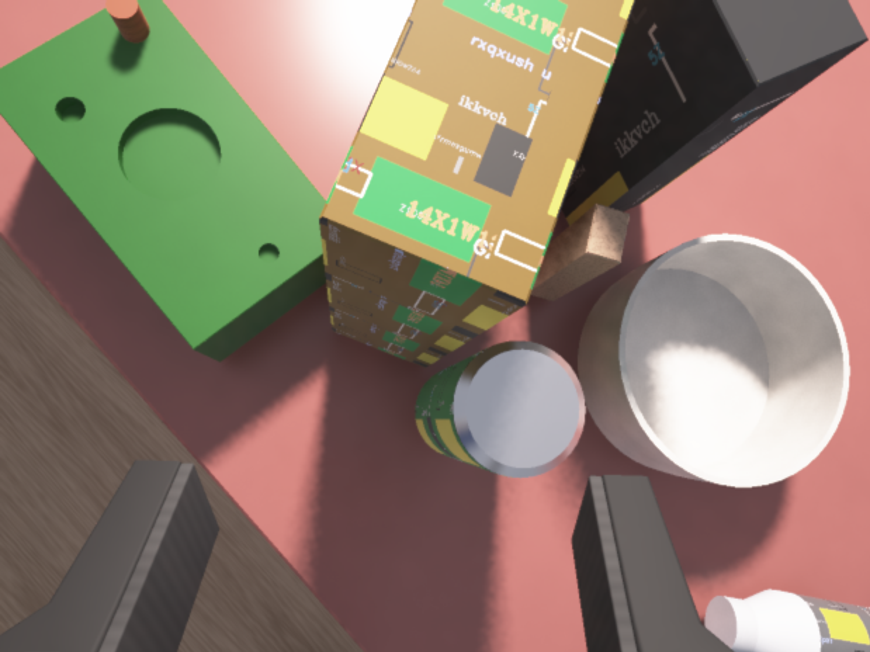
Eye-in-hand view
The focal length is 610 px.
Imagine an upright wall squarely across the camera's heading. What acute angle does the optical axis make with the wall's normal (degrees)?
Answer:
78 degrees.
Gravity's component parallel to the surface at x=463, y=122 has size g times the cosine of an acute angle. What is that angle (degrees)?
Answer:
90 degrees.
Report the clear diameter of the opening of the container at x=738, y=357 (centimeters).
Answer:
13cm.
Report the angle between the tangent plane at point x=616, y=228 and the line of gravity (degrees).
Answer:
90 degrees.
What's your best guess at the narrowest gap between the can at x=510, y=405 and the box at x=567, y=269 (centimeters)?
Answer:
6cm.
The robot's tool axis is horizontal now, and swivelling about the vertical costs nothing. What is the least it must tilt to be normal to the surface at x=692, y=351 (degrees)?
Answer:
90 degrees.
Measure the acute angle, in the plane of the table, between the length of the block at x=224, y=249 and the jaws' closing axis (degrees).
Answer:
48 degrees.
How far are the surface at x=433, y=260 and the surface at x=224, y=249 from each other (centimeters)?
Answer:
17cm.
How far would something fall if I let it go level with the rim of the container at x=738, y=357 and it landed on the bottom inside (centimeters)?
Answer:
6cm.
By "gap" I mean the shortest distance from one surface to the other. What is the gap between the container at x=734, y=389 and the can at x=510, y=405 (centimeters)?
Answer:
5cm.
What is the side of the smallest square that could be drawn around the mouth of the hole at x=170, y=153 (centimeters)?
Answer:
5cm.
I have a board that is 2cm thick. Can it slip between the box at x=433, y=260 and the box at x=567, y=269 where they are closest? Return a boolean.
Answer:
True
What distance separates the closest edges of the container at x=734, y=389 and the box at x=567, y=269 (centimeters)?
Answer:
2cm.
